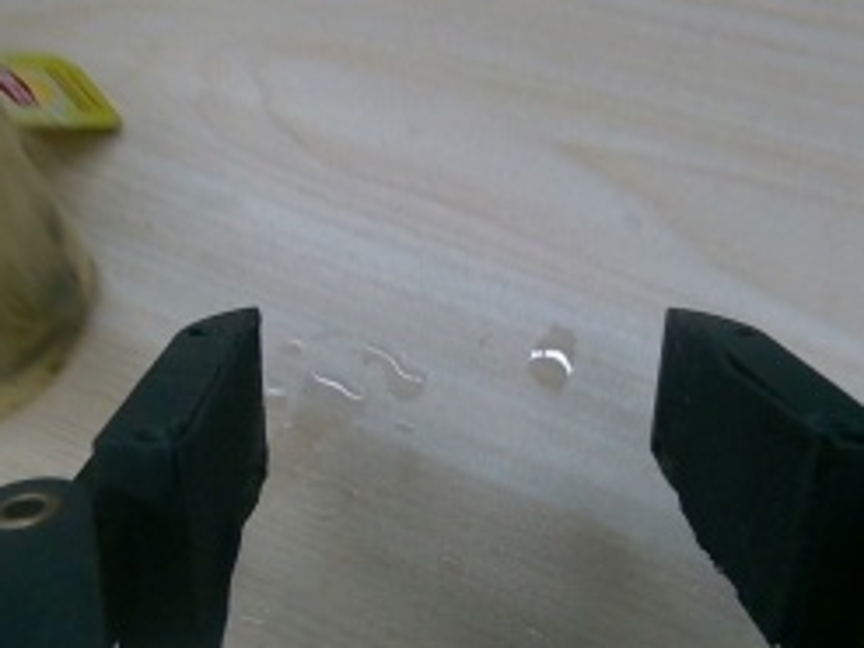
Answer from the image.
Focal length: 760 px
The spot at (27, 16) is 0 centimeters above the work surface.
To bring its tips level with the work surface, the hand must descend 2 centimeters.
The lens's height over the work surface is 12 centimeters.
